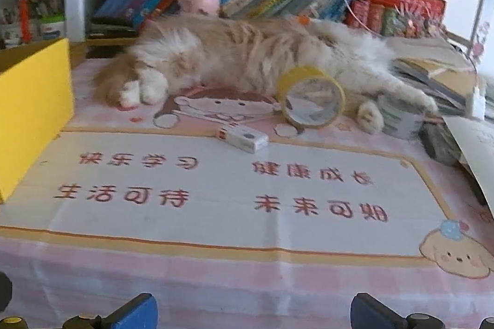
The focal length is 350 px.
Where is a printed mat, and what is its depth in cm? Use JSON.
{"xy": [219, 195], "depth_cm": 32.6}
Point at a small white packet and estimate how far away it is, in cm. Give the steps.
Position in the image: (243, 138)
Edge pixels: (221, 130), (266, 146)
Apparent size = sqrt((266 - 221)**2 + (146 - 130)**2) = 48 px
True size ~ 5.6 cm
Distance from the camera = focal length * true size / apparent size = 350 * 5.6 / 48 = 40.8 cm
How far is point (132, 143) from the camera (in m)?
0.386
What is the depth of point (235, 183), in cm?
34.4
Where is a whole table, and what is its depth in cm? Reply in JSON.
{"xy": [247, 287], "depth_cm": 24.9}
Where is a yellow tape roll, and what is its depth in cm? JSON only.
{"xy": [310, 97], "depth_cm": 46.4}
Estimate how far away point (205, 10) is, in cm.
63.0
